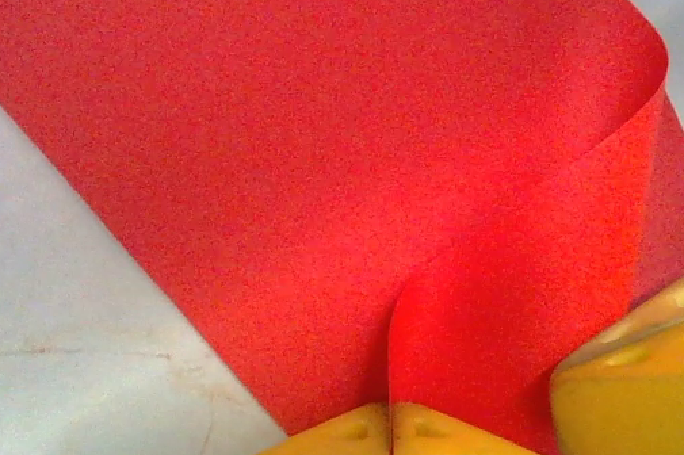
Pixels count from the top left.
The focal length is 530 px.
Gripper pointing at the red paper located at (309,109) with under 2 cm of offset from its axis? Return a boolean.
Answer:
False
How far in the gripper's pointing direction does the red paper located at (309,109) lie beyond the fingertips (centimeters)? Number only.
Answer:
1.7
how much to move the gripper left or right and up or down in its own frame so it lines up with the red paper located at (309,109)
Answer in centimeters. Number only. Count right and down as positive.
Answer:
-1.4, -5.3
